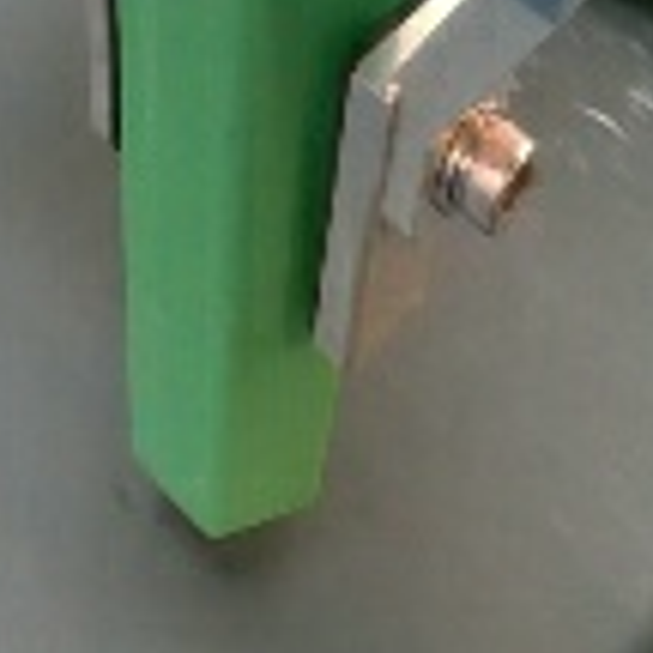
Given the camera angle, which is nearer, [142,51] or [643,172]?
[142,51]

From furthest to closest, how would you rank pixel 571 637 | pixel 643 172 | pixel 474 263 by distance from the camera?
pixel 643 172
pixel 474 263
pixel 571 637

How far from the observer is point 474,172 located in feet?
0.39

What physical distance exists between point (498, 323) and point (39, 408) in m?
0.11

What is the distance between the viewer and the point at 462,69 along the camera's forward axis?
0.11 metres

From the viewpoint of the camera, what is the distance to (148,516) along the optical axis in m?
0.20

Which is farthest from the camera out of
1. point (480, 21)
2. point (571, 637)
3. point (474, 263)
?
point (474, 263)

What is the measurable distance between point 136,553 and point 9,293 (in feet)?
0.21

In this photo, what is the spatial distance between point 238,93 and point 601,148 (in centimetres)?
17.2

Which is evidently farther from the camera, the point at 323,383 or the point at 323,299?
the point at 323,383

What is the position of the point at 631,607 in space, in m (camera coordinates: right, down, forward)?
(0.061, 0.043, 0.200)

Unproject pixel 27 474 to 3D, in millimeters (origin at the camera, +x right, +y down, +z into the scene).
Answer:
(-65, 24, 198)

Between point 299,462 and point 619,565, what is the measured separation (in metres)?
0.07

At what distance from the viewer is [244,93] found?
0.399 ft

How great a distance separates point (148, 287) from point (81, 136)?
0.11 meters

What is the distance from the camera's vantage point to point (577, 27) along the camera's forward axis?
29.7cm

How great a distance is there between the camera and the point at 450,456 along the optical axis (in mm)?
213

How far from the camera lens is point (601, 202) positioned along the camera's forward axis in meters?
0.26

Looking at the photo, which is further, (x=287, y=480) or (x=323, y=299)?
(x=287, y=480)

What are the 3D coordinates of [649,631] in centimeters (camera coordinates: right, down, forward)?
(6.4, 4.6, 19.8)

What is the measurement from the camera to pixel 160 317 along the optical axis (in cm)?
15.5

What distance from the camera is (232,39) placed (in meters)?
0.12

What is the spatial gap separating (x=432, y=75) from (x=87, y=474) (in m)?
0.12
